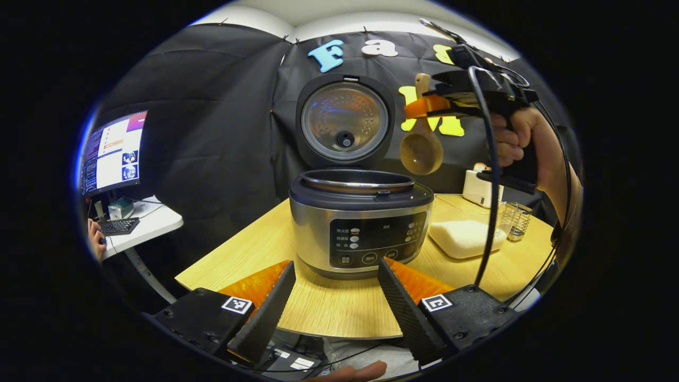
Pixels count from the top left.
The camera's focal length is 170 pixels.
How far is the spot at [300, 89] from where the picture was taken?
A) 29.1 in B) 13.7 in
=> A)
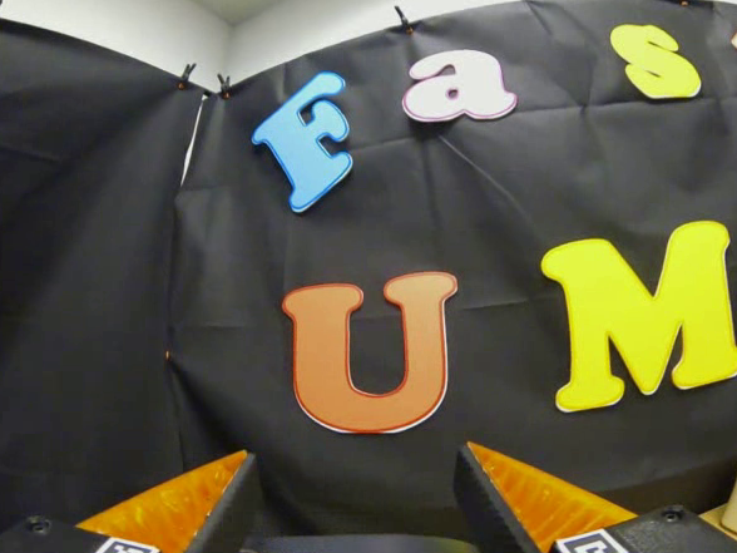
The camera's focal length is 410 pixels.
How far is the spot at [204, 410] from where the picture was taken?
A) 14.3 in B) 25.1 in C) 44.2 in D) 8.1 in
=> B)
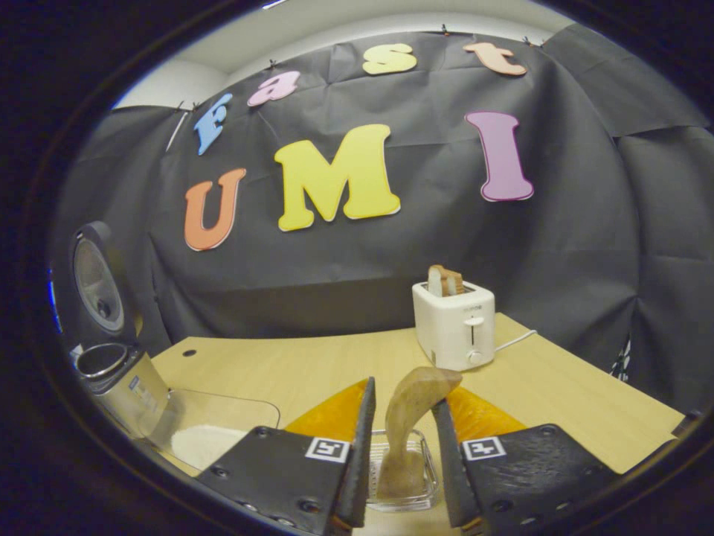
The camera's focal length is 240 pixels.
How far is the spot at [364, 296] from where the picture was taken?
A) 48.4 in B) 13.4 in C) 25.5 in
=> C)
